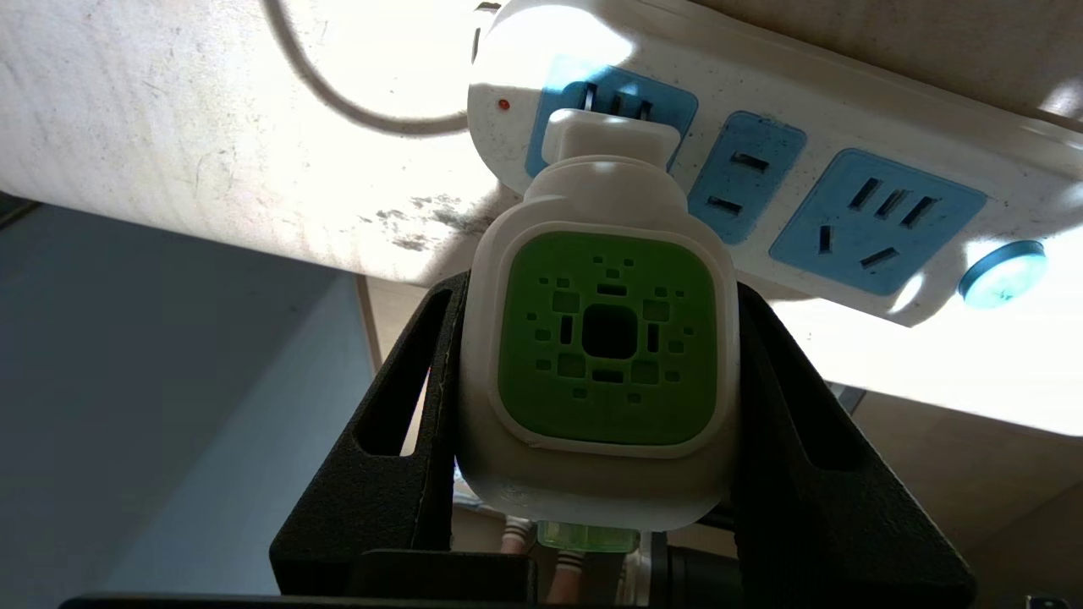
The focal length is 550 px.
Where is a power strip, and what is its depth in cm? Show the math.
Location: (859, 178)
Endpoints: (741, 269), (816, 47)
Size in the image = sqrt((816 - 741)^2 + (269 - 47)^2) = 234 px
Real size ≈ 6.1 cm
Distance from the camera = focal length * real size / size in the image = 550 * 6.1 / 234 = 14.3 cm
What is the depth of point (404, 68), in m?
0.162
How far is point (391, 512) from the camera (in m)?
0.077
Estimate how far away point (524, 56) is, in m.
0.135
